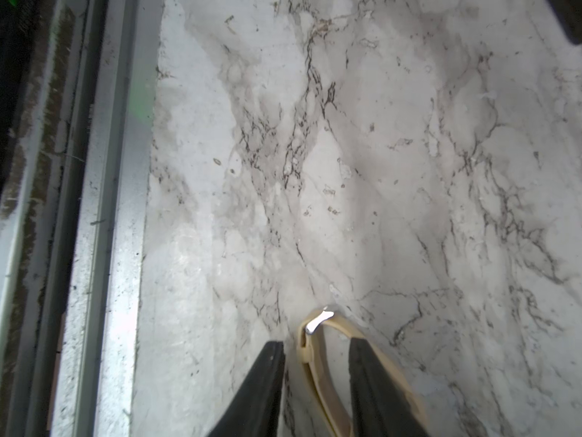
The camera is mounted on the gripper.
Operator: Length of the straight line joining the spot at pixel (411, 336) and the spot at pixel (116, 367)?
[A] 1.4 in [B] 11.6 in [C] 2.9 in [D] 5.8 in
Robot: D
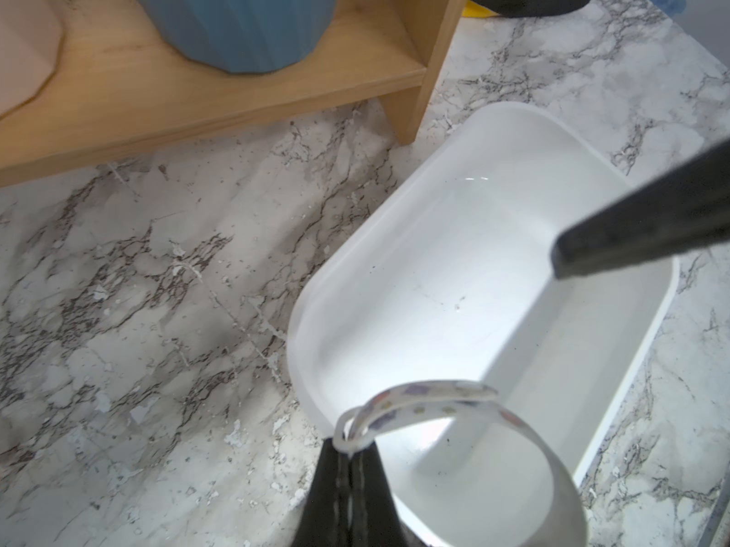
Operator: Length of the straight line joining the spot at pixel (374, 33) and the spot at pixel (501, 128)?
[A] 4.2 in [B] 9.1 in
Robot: A
